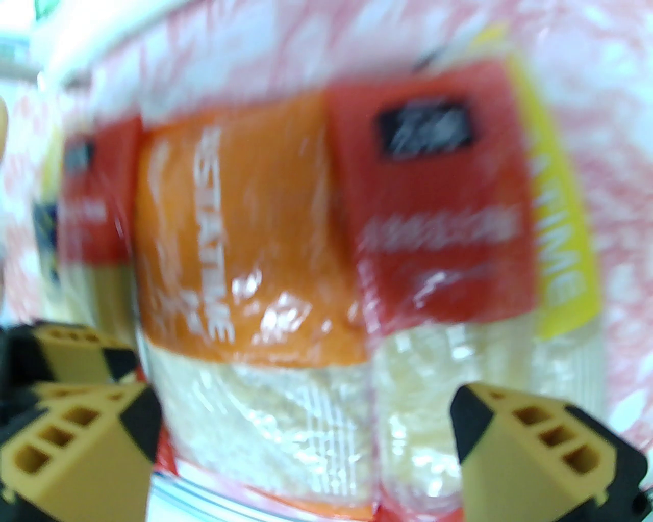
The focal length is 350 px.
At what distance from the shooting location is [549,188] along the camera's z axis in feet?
0.385

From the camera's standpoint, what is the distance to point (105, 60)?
27.4 cm

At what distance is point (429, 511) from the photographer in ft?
0.435

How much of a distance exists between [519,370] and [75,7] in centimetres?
46.2

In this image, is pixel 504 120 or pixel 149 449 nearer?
pixel 149 449

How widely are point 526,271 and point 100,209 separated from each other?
241 mm

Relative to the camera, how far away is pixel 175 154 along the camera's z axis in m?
0.179

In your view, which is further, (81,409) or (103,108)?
(103,108)

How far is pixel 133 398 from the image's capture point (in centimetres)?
7.8

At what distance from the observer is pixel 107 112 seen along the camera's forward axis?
0.879ft

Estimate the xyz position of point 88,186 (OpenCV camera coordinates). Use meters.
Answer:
(-0.146, -0.041, 0.190)

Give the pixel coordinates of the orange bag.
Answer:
(239, 229)

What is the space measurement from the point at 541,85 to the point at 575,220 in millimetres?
81

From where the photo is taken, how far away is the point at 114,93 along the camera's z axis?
0.866 ft

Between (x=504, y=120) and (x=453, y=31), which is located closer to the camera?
(x=504, y=120)

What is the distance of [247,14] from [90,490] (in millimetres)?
274

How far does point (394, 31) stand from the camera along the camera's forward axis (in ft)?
0.541

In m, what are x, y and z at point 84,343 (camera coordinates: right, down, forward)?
(-0.125, 0.055, 0.154)
